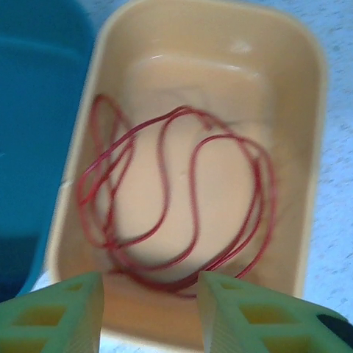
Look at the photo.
State the up/down offset of the orange tray at pixel (226, 80) from the gripper's pointing line in the gripper's own frame. Use mm. Roughly is fine. Number only. Use signs: + is down.
Answer: -37
Which way must you shift to be aligned with the orange tray at pixel (226, 80): left or right?
Answer: right
how far ahead along the gripper direction is the orange tray at pixel (226, 80)
Use mm. Roughly is fine. Number only.
Answer: 206
